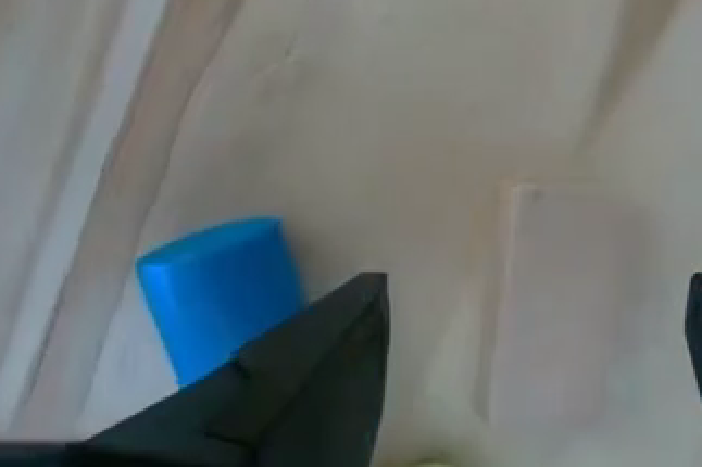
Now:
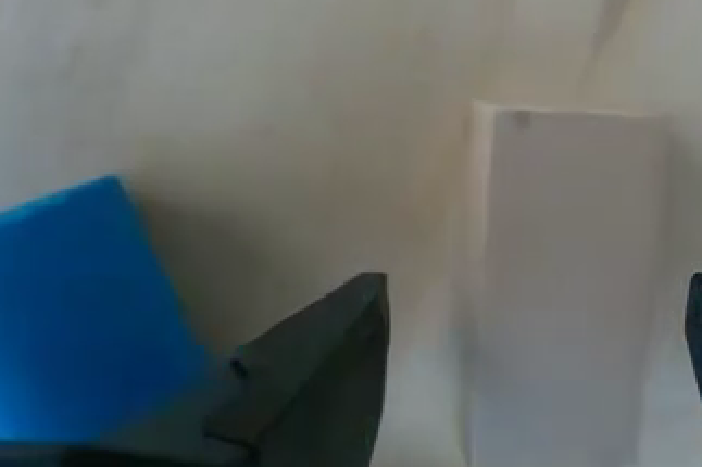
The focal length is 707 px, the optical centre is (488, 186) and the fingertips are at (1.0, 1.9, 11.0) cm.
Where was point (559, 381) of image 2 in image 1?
[555, 361]
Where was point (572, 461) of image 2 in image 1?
[563, 420]
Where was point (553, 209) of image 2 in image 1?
[556, 252]
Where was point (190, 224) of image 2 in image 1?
[312, 252]
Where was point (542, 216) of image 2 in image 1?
[549, 256]
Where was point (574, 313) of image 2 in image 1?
[568, 318]
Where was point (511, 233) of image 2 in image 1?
[529, 267]
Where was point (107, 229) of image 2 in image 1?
[268, 254]
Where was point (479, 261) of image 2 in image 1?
[506, 283]
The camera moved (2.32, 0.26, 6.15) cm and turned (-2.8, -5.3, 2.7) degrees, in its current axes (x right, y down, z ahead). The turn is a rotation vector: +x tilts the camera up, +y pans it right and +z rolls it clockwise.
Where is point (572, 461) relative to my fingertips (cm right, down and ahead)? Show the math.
Match in image 1: (563, 420)
Lens distortion: small
Corrected for the turn = (563, 420) rotated by (2.8, 5.3, -2.7) degrees = (639, 380)
Disparity in y = 380 - 461 = -81 px
Pixels from centre = 380 - 186 = 194 px
Depth = (focal length * move down - pixels from centre * move ahead) / disparity = (707 * 0.26 - 194 * 6.15) / (-81) = (183.82 - 1193.1) / (-81) = -1009.28 / (-81) = 12.5 cm
Right of the camera = (x - centre x) * depth / focal length = (572 - 488) * 12.5 / 707 = 1.5 cm
Down from the camera = (y - centre y) * depth / focal length = (461 - 186) * 12.5 / 707 = 4.9 cm
Offset = (right, down, depth) - fingertips = (1.5, 4.9, 12.5) - (1.0, 1.9, 11.0) = (0.5, 3.0, 1.5) cm
Between the fingers? no
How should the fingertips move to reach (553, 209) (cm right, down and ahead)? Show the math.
Match in image 1: (556, 252)
Lens distortion: small
Corrected for the turn = (556, 252) rotated by (2.8, 5.3, -2.7) degrees = (625, 213)
Disparity in x = 625 - 553 = 72 px
Pixels from centre = 625 - 488 = 137 px
Depth = (focal length * move right - pixels from centre * move ahead) / disparity = (707 * 2.32 - 137 * 6.15) / 72 = (1640.24 - 842.55) / 72 = 797.69 / 72 = 11.1 cm
Right of the camera = (x - centre x) * depth / focal length = (553 - 488) * 11.1 / 707 = 1.0 cm
Down from the camera = (y - centre y) * depth / focal length = (209 - 186) * 11.1 / 707 = 0.4 cm
Offset = (right, down, depth) - fingertips = (1.0, 0.4, 11.1) - (1.0, 1.9, 11.0) = (0.0, -1.5, 0.1) cm
Between the fingers? maybe
